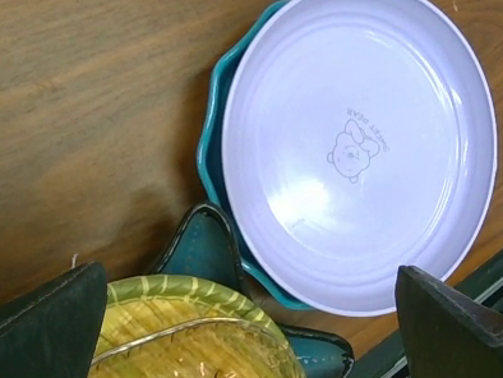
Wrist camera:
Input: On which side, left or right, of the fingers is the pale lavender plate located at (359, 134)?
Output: Right
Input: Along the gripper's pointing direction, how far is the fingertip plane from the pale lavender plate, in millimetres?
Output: 159 mm
